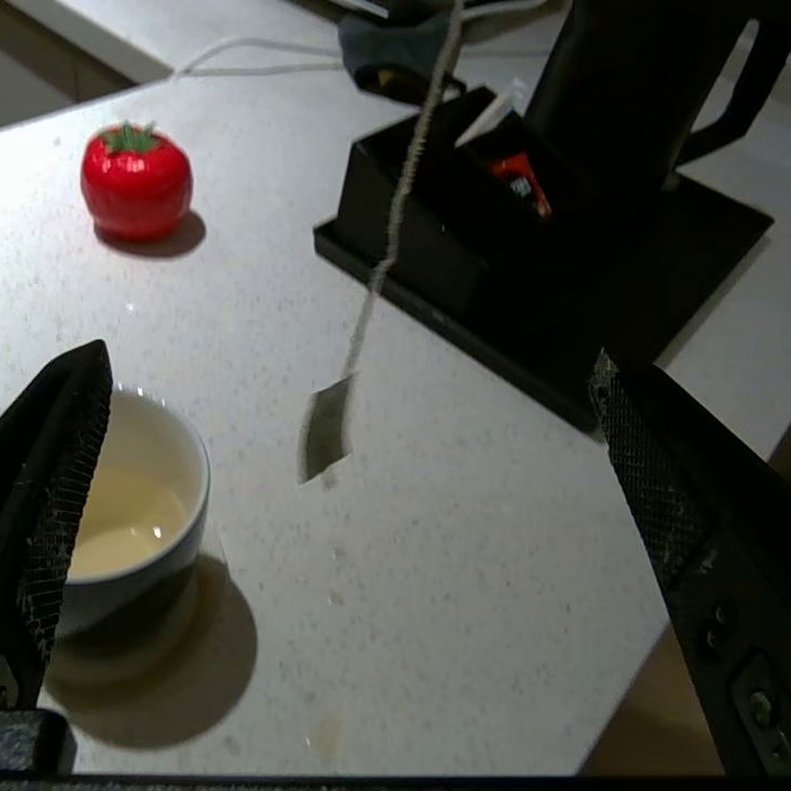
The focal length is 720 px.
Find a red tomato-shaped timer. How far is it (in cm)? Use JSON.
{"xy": [134, 179], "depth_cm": 46.9}
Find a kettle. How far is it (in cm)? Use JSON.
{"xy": [642, 51], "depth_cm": 49.3}
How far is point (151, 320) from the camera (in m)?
0.46
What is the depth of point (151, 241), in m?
0.51
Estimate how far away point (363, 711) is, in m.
0.32
